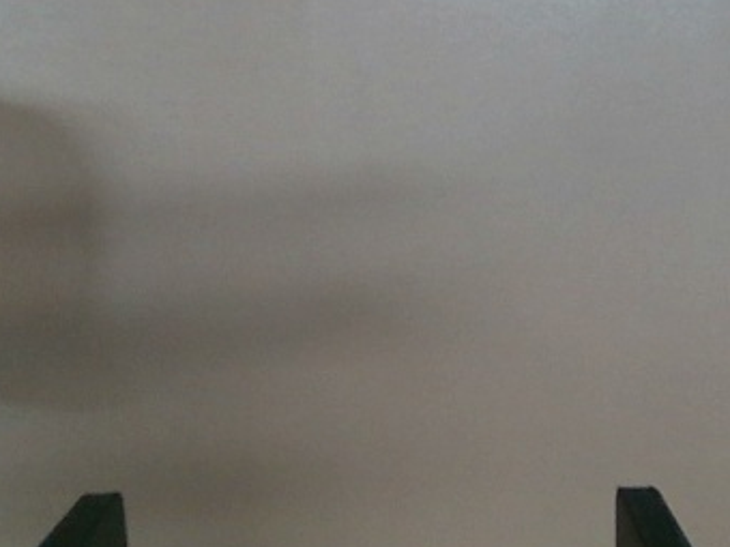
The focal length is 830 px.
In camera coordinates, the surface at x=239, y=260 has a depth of 0.67 metres.
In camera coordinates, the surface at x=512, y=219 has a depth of 0.64 metres.
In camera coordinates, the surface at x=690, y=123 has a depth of 0.61 metres.
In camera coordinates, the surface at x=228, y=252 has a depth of 0.67 metres.
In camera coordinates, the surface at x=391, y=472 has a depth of 0.71 metres.
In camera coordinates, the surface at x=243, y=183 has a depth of 0.66 metres.
